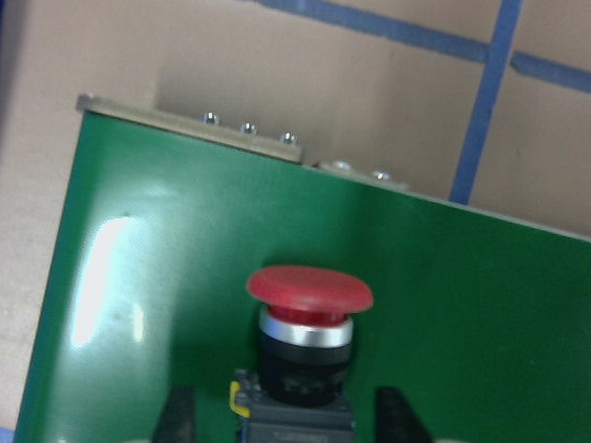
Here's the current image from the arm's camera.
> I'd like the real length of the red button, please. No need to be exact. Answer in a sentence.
The estimate for the length of the red button is 43 mm.
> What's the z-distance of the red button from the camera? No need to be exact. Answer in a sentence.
The estimated depth of the red button from the camera is 160 mm.
